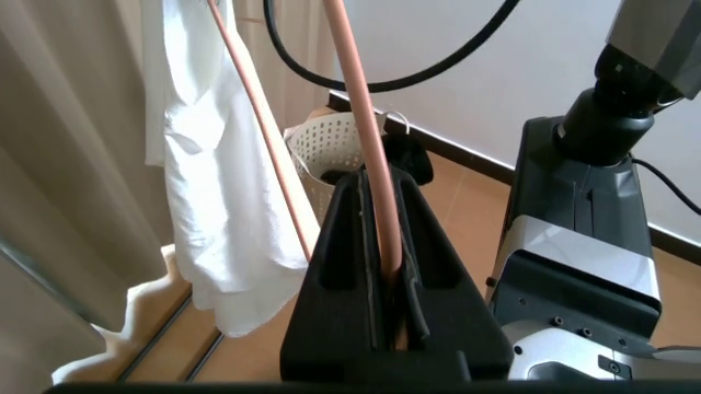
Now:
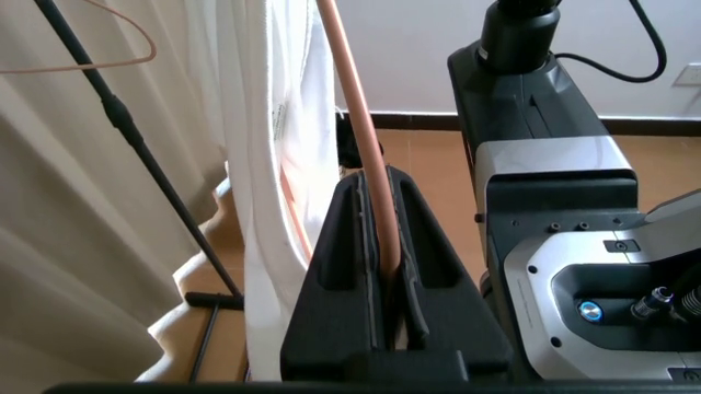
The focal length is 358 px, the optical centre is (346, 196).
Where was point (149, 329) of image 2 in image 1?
[162, 249]
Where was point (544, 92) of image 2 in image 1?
[606, 191]
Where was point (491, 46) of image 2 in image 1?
[571, 127]
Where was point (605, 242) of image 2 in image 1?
[600, 357]
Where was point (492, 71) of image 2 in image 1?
[563, 151]
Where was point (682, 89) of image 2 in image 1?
out of view
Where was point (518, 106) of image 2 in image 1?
[574, 195]
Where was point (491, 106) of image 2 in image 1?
[547, 184]
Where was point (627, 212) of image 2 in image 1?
[636, 339]
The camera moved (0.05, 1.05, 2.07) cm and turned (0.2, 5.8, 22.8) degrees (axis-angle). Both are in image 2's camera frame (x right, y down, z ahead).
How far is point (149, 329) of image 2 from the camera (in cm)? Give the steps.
Match in image 1: (162, 249)
Lens distortion: small
Without the rotation = (162, 249) rotated by (-0.2, -5.8, -22.8) degrees = (152, 332)
Parallax in x = 152 - 149 = 3 px, too small to triangulate
Estimated depth ≈ 112.8 cm
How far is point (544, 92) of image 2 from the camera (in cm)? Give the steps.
Match in image 1: (606, 191)
Lens distortion: small
Without the rotation = (606, 191) rotated by (-0.2, -5.8, -22.8) degrees = (535, 105)
Parallax in y = 105 - 92 = 13 px
Pixels from centre = 105 - 196 = -91 px
Depth = (focal length · move down - pixels from centre · move ahead) / parallax = (358 · 1.05 - (-91) · 2.07) / 13 = (375.9 - (-188.37)) / 13 = 564.27 / 13 = 43.4 cm
